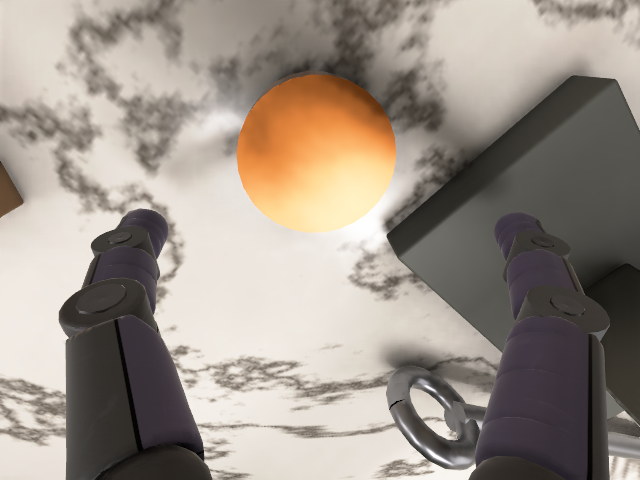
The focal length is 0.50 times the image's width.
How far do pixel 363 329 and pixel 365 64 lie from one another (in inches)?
6.51

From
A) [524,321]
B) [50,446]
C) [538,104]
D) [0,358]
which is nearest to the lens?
[524,321]

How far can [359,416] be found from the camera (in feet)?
0.936

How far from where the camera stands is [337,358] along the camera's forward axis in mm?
247

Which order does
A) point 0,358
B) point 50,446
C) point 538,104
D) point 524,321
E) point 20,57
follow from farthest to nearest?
1. point 50,446
2. point 0,358
3. point 538,104
4. point 20,57
5. point 524,321

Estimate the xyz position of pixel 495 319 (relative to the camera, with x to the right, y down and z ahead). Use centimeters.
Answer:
(10.7, 4.9, 20.4)

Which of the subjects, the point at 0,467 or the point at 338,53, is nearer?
the point at 338,53

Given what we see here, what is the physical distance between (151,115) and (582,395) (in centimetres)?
17.9

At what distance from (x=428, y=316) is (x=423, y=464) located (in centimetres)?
20.2

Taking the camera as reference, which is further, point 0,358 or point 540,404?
point 0,358

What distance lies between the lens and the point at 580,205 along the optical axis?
168mm

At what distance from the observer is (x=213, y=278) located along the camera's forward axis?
0.202 meters

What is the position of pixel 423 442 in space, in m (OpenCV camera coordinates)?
(0.062, 0.121, 0.199)

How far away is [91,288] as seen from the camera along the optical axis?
8.7cm

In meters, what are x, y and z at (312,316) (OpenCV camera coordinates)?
(-0.005, 0.052, 0.224)

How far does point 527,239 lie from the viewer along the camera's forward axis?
0.368ft

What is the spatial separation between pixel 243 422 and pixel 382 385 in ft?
0.390

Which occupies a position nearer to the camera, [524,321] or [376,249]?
[524,321]

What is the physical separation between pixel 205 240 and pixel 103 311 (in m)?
0.111

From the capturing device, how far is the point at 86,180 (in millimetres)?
166

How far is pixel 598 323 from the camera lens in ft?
0.255

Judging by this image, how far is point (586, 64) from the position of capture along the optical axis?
16.0 centimetres

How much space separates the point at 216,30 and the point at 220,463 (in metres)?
0.337
